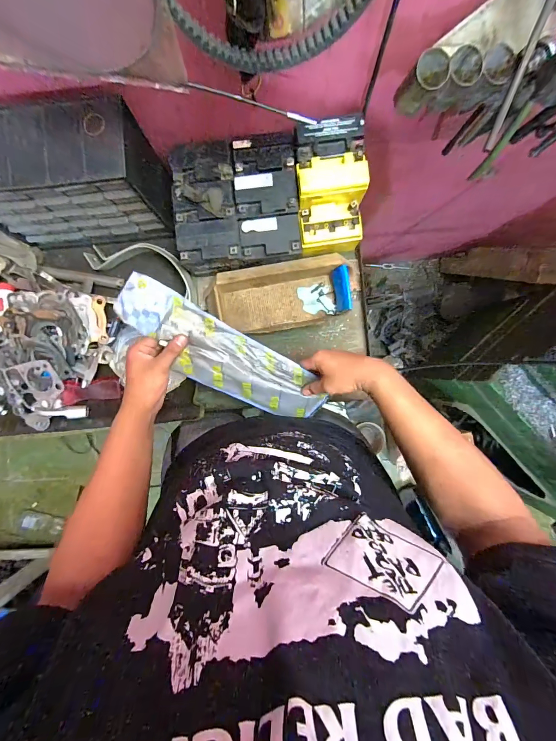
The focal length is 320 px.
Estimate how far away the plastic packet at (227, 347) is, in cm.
51.6
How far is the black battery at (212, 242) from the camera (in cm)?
62.0
